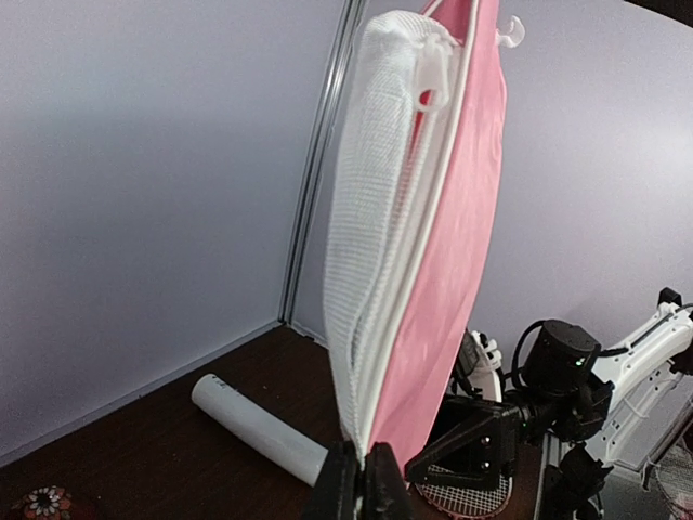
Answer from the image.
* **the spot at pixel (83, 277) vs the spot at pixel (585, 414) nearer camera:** The spot at pixel (585, 414)
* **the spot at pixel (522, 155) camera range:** 25.1 inches
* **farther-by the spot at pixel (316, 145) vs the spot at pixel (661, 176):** 12.7 inches
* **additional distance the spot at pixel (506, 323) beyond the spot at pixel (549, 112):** 5.2 inches
